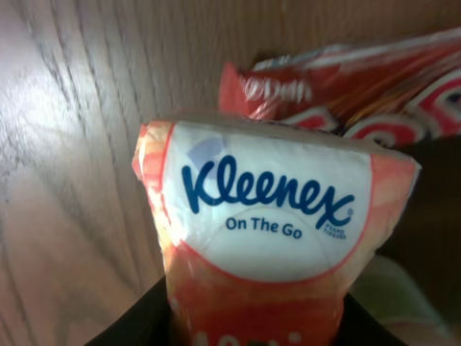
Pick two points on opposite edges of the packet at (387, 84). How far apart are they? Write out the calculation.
Physical size ≈ 4.2 cm
Edges: (381, 45), (398, 145)
Size in the image = sqrt((398 - 381)^2 + (145 - 45)^2) = 101 px
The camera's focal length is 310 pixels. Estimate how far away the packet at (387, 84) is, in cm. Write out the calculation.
Distance from the camera = focal length * physical size / size in the image = 310 * 4.2 / 101 = 12.9 cm
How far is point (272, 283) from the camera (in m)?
0.060
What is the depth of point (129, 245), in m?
0.164
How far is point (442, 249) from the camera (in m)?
0.159
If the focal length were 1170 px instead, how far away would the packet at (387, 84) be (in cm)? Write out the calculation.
Distance from the camera = focal length * physical size / size in the image = 1170 * 4.2 / 101 = 48.7 cm
